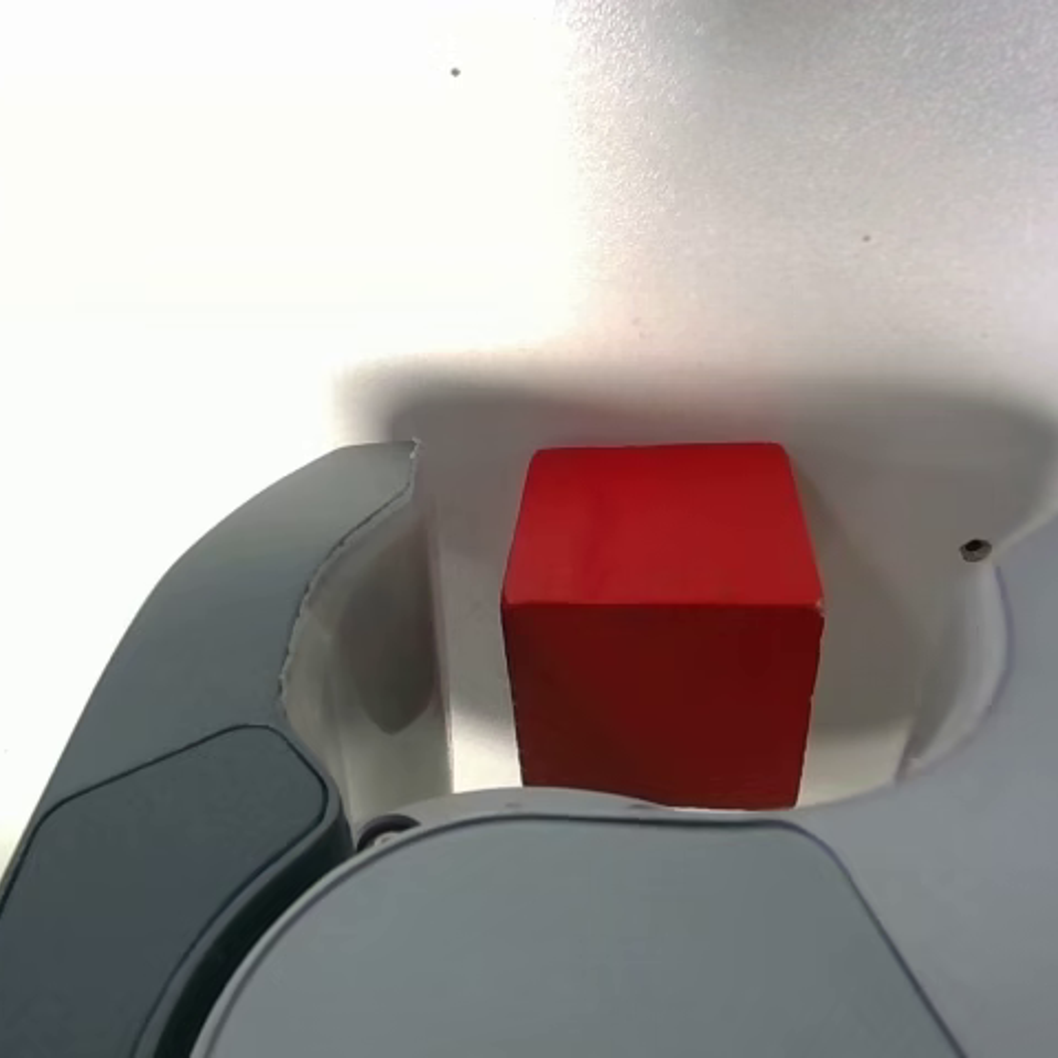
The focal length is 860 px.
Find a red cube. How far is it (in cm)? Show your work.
Position in the image: (660, 596)
Edge pixels: (503, 625), (821, 625)
Apparent span = 821 - 503 = 318 px
Physical span ≈ 3.8 cm
Distance = focal length * physical span / apparent span = 860 * 3.8 / 318 = 10.3 cm
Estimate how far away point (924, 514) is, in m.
0.134
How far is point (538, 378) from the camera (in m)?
0.135
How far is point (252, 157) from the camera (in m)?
0.124
